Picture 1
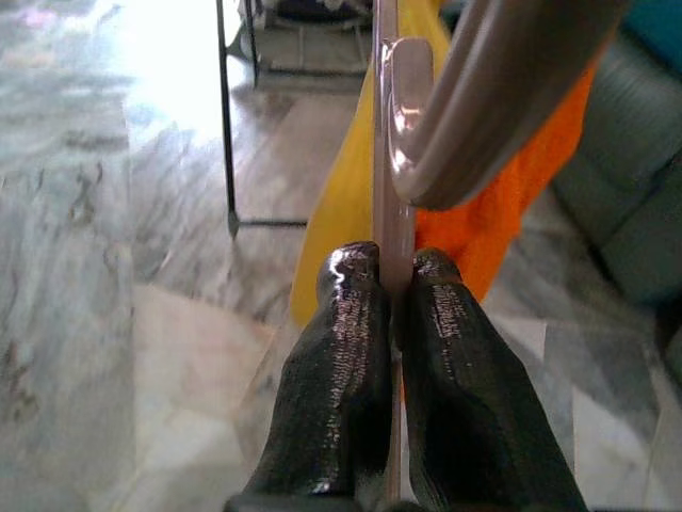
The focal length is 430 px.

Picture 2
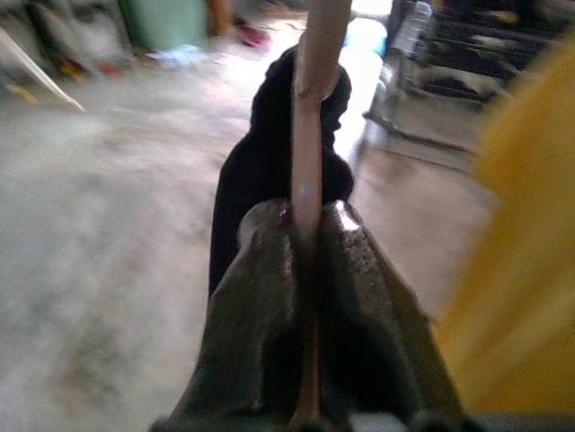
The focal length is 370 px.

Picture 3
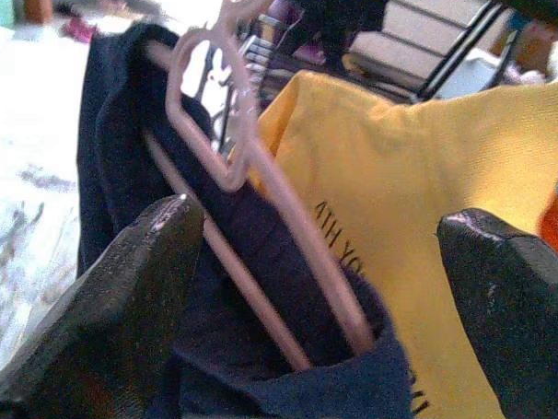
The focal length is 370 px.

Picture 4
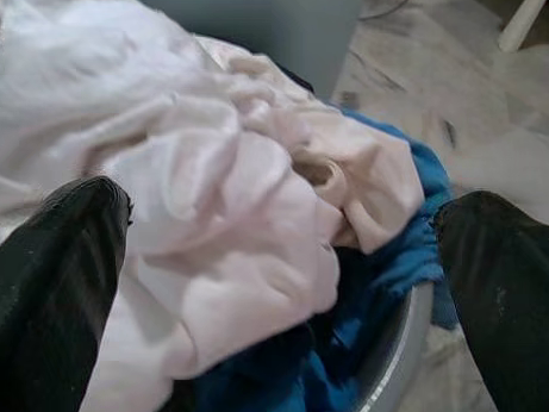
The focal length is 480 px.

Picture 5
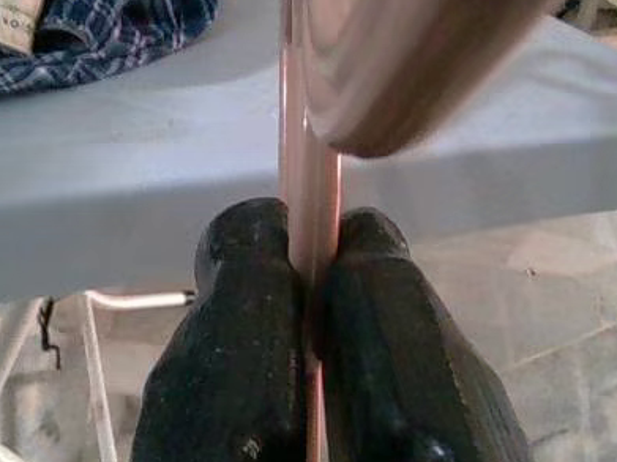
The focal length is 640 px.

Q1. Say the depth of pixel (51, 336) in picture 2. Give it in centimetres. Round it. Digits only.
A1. 84

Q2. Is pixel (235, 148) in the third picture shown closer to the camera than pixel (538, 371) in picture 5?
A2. yep

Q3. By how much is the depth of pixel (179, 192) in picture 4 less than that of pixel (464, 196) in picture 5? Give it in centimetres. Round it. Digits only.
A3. 7

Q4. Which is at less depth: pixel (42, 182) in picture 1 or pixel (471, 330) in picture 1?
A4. pixel (471, 330) in picture 1

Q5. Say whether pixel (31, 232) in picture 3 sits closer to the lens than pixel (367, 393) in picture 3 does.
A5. nope

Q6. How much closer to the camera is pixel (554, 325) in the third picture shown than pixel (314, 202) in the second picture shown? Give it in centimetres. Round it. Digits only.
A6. 2

